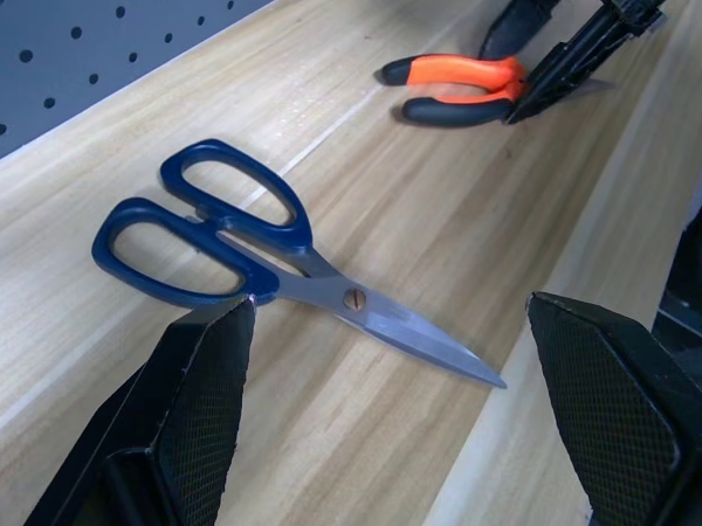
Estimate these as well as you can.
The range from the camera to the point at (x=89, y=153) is 21.1 centimetres.
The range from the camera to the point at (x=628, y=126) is 29.6 centimetres.
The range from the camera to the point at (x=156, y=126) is 22.6 centimetres.
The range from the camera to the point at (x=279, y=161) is 23.0 centimetres.
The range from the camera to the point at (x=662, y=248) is 24.5 centimetres.
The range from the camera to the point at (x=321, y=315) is 19.5 centimetres.
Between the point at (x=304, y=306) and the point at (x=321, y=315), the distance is 0.8 centimetres.
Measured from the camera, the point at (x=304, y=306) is 19.5 centimetres away.
